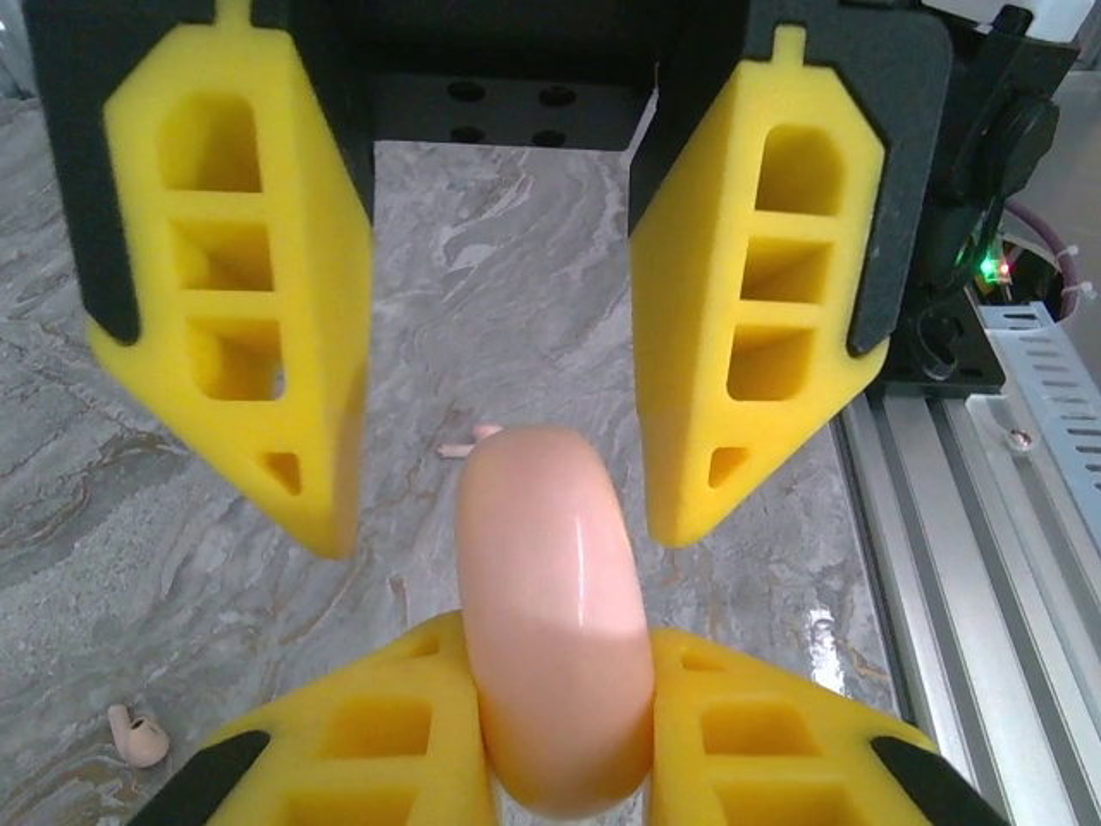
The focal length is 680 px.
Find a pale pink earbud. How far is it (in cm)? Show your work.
Pixel: (140, 739)
Edges: (117, 749), (152, 718)
Size in the image = √((152 − 117)² + (749 − 718)²) = 47 px
Actual size ≈ 1.7 cm
Depth = focal length × actual size ÷ size in the image = 680 × 1.7 ÷ 47 = 24.6 cm
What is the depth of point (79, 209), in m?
0.072
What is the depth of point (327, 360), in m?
0.085
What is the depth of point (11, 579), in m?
0.296
